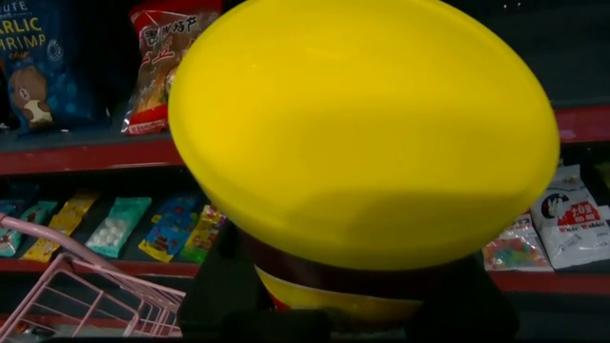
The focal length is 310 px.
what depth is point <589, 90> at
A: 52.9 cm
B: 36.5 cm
B
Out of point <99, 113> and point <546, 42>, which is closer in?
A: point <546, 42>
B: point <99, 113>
A
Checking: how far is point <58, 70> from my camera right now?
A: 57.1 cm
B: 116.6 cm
A
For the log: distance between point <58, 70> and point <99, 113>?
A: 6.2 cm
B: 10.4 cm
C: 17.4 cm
B
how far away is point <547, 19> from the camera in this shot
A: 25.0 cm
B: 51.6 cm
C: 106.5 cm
B
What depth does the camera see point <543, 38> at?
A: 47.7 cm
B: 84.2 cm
A
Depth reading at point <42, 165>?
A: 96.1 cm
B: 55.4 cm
B
